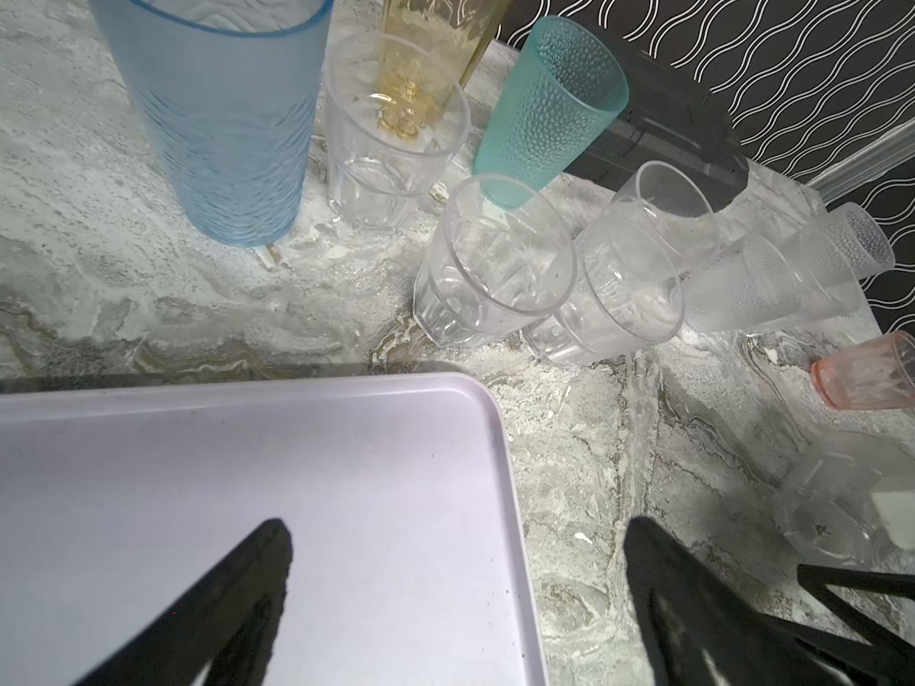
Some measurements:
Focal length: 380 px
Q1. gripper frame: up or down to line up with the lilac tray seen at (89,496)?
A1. In the end effector's frame, the vertical direction toward the lilac tray seen at (89,496) is down.

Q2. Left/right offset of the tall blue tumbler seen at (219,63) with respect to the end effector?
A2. Something like 81 mm left.

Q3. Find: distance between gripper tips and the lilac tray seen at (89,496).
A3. The lilac tray seen at (89,496) is 185 mm away.

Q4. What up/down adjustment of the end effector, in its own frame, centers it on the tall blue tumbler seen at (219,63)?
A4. Just 103 mm up.

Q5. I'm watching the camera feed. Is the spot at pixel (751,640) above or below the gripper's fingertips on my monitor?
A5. The spot at pixel (751,640) appears below the gripper's fingertips in the 2D image.

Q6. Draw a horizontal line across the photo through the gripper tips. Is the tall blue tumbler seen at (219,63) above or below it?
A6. In the photo, the tall blue tumbler seen at (219,63) is above the gripper tips.

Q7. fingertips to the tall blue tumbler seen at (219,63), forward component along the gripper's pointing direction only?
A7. Approximately 90 mm.

